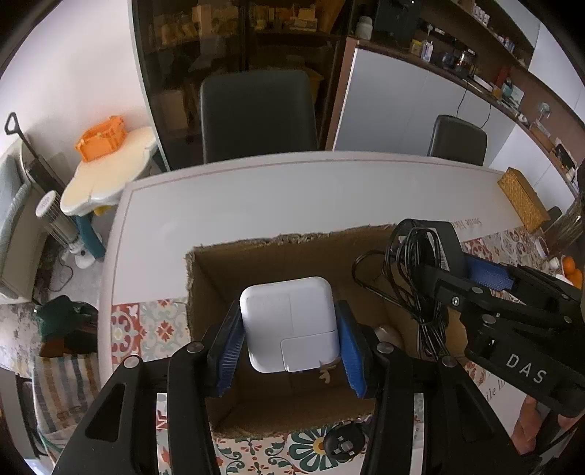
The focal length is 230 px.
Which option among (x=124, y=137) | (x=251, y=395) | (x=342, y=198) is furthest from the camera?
(x=124, y=137)

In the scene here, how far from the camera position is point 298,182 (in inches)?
17.39

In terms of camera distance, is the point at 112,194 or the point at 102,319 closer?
the point at 102,319

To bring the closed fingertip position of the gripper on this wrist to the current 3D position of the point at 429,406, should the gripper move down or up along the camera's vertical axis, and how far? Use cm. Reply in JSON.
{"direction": "down", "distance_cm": 2.2}

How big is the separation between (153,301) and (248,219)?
0.695 ft

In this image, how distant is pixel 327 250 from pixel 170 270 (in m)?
0.26

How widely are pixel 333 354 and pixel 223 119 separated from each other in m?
0.73

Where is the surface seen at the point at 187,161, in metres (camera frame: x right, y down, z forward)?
(-0.559, -0.470, 1.062)

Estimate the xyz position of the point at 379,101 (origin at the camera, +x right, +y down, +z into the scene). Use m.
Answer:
(0.403, -0.661, 0.797)

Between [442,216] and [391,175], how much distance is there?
0.16m

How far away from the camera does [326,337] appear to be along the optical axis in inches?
3.83

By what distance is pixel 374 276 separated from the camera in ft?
0.97

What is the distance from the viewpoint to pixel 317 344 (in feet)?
0.32

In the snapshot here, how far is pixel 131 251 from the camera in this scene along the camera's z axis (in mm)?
333

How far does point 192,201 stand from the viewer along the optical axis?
0.40 m

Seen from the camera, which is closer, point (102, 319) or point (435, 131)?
point (102, 319)

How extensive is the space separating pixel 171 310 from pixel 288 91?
2.350ft

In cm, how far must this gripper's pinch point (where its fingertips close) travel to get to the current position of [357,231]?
10.2

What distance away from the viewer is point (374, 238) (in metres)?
0.21

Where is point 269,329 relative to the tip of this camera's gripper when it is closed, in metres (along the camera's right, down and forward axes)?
(-0.009, 0.002, -0.034)

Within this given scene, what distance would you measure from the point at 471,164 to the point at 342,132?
60.3 cm

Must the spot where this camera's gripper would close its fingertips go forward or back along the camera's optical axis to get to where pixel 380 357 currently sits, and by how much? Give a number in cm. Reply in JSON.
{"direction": "back", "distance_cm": 5.9}

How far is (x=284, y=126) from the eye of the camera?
2.268 feet

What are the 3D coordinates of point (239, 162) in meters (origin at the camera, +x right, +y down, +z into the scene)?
(-0.112, -0.190, 0.462)

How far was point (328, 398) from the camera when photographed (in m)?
0.19

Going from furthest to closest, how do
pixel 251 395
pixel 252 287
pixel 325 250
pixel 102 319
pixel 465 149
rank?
1. pixel 465 149
2. pixel 102 319
3. pixel 251 395
4. pixel 325 250
5. pixel 252 287

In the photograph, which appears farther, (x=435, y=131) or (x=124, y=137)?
(x=124, y=137)
